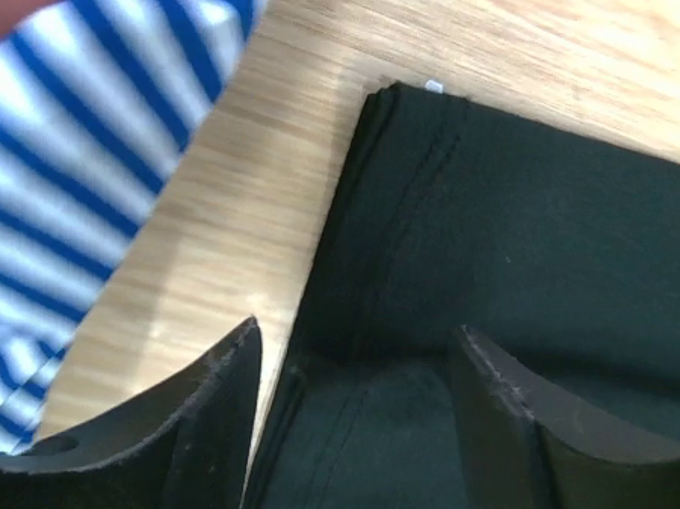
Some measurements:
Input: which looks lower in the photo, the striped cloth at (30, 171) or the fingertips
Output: the fingertips
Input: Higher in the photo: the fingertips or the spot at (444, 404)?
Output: the fingertips
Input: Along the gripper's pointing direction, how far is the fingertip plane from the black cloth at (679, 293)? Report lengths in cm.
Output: 3.9 cm
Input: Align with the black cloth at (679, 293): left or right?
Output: right
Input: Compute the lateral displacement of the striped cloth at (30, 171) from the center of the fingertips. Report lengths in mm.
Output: left 47 mm
